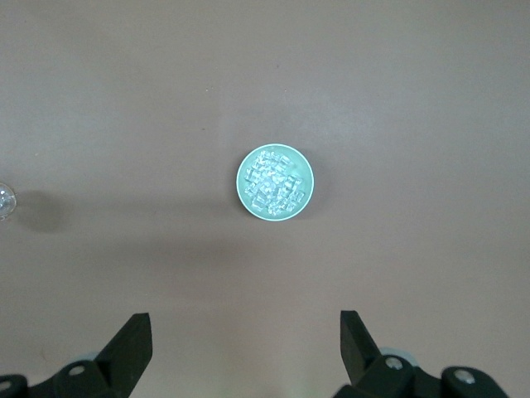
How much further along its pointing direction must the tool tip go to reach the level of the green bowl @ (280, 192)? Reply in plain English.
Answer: Still 428 mm.
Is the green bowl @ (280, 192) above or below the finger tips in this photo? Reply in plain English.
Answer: In the photo, the green bowl @ (280, 192) is above the finger tips.
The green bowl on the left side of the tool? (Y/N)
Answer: N.
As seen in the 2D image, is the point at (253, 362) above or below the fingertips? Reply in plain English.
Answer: In the 2D image, the point at (253, 362) is below the fingertips.
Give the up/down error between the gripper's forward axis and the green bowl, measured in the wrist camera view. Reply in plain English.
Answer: Looks like 24 mm up.
